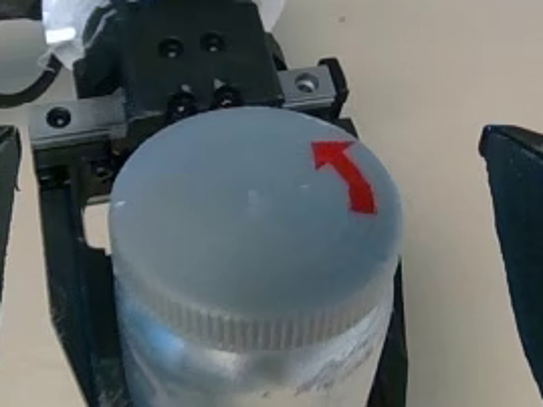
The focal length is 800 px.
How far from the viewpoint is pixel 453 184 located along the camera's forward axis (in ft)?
1.273

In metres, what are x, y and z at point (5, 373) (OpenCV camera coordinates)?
(-0.108, 0.069, 0.321)

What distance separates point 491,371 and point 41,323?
0.181 metres

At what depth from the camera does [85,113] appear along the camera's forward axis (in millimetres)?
183

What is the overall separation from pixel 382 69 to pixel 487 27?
0.246 ft

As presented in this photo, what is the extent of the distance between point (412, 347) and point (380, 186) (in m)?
0.212

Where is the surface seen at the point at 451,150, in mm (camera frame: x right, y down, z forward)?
(88, -27, 404)

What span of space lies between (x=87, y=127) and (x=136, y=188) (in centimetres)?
5.7

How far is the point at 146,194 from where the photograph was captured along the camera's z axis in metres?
0.128

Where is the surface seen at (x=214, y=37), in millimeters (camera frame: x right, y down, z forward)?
(-13, -38, 179)

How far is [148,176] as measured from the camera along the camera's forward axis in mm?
131

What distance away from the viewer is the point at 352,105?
427 mm

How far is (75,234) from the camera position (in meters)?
0.178

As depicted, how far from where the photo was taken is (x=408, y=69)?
0.448 metres

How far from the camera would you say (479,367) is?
324 millimetres

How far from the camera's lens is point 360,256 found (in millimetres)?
120

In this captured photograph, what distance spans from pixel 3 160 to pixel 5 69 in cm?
36.3

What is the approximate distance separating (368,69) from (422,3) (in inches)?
2.99
